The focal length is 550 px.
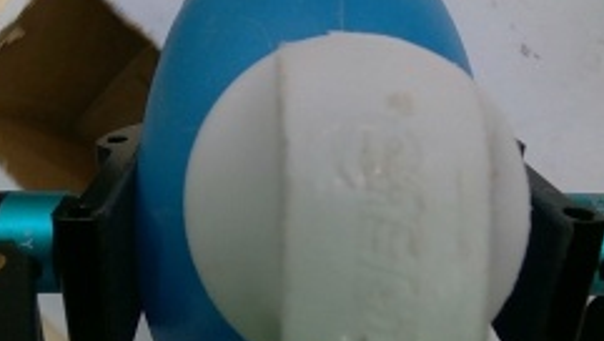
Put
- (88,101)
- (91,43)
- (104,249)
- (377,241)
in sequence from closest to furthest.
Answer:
(377,241)
(104,249)
(91,43)
(88,101)

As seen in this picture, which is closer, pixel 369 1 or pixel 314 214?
pixel 314 214

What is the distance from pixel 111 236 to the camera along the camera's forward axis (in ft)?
0.25

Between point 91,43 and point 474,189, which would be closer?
point 474,189

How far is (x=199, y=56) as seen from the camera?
0.08 m

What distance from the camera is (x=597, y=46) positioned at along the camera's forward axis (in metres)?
0.43

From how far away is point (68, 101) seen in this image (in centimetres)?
38.1

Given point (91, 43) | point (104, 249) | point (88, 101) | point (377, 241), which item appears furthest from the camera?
point (88, 101)

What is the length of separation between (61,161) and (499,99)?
12.63 inches

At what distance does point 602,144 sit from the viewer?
42.8cm

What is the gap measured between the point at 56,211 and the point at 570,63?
0.43 meters

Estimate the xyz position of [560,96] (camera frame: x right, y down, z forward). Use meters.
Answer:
(0.195, -0.056, 0.428)

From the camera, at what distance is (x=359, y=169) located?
55mm

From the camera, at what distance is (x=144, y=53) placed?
0.42 meters

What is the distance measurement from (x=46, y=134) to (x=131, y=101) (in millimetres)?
82

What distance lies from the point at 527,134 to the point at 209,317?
39.6 centimetres

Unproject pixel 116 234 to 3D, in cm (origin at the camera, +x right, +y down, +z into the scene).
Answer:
(-2.8, 0.9, 7.9)

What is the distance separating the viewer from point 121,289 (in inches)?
3.24

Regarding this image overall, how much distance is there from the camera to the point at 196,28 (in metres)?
0.08

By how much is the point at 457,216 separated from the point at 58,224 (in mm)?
52

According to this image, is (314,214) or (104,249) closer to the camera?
(314,214)

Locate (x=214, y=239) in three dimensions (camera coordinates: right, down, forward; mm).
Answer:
(-11, 8, 65)

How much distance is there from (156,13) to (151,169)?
36.9cm
